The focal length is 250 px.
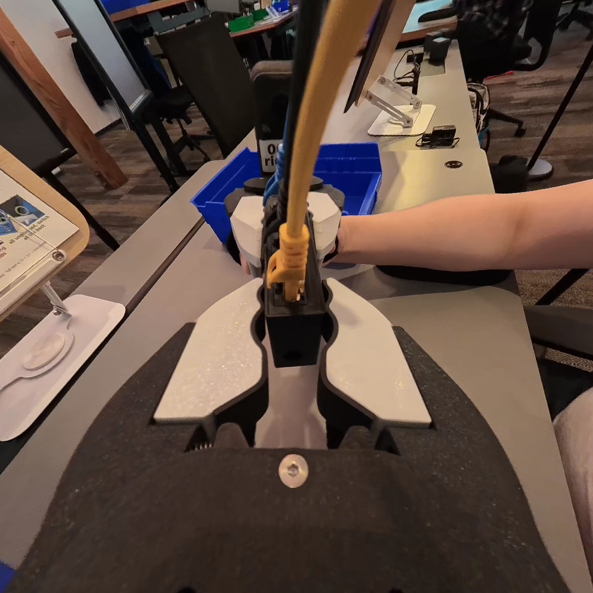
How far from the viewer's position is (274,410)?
0.956 feet

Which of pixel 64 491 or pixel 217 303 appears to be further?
pixel 217 303

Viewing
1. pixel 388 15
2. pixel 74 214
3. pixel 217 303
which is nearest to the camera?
pixel 217 303

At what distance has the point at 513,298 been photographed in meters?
0.32

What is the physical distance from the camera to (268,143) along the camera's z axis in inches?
8.75

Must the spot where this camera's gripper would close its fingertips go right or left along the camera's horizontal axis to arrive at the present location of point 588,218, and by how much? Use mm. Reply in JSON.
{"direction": "right", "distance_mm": 292}

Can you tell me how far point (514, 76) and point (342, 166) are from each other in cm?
349.5

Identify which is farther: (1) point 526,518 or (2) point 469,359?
(2) point 469,359

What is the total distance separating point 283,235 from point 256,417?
6.0 cm

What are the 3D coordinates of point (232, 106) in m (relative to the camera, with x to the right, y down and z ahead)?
(-0.292, -0.863, 1.127)

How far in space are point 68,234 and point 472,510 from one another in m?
0.47

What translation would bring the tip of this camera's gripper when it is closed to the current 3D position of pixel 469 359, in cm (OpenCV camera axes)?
(20.1, 8.1, 14.4)

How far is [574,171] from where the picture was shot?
150.4cm

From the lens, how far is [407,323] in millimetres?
330

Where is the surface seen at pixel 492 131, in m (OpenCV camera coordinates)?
(1.535, -1.296, 1.949)

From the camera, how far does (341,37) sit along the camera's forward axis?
0.125 feet

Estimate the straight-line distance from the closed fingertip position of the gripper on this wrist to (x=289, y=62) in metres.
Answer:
0.17

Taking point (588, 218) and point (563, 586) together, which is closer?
point (563, 586)

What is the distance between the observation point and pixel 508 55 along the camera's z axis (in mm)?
1447

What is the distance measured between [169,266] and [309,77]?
0.52m

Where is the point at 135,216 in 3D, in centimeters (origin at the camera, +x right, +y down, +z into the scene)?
(-140.3, -69.8, 216.7)

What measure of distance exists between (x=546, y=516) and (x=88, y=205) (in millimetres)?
3409

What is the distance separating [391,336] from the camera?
9.0 centimetres

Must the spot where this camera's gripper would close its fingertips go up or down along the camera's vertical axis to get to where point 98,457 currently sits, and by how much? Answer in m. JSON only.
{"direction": "down", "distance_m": 0.043}

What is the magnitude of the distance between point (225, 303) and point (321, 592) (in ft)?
0.28

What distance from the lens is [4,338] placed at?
1522 millimetres

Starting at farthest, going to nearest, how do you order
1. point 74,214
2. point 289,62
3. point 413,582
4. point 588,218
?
point 74,214, point 588,218, point 289,62, point 413,582
